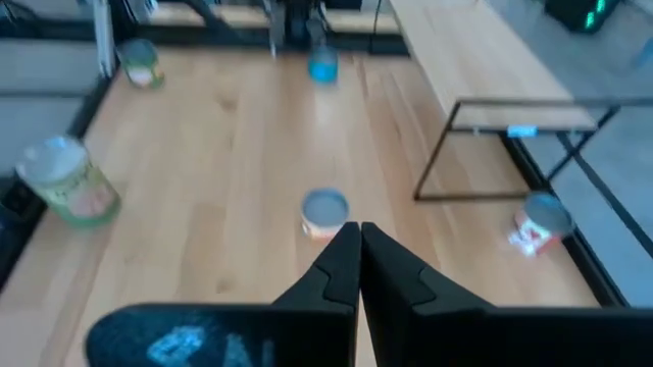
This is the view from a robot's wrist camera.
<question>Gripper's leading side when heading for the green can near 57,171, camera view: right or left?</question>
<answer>left</answer>
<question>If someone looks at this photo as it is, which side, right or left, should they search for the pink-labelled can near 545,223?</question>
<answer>right</answer>
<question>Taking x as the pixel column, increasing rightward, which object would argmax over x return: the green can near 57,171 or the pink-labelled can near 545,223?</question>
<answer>the pink-labelled can</answer>
